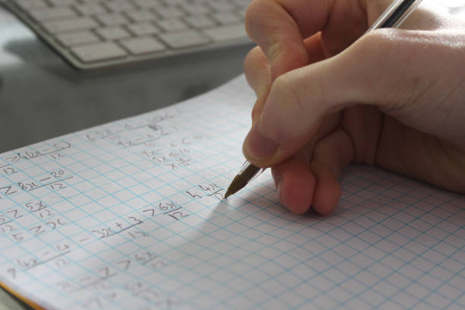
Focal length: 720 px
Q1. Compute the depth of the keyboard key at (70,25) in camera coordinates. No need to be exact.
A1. 0.34 m

